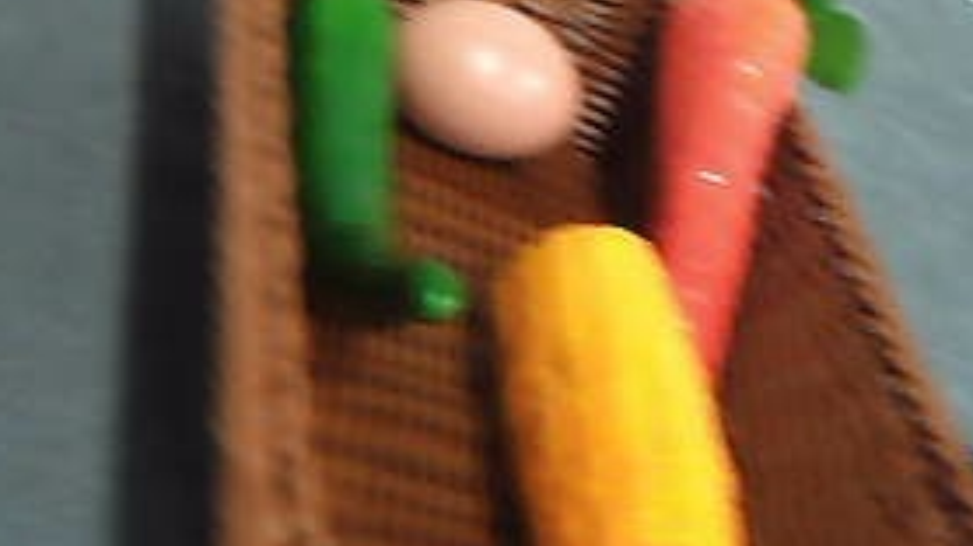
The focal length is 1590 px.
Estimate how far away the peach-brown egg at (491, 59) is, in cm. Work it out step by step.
Real size: about 4.5 cm
Edge pixels: (491, 1), (491, 159)
Apparent size = 159 - 1 = 158 px
Distance from the camera = focal length * real size / apparent size = 1590 * 4.5 / 158 = 45.3 cm
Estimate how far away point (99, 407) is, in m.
0.346
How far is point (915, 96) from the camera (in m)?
0.750
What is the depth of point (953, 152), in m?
0.725
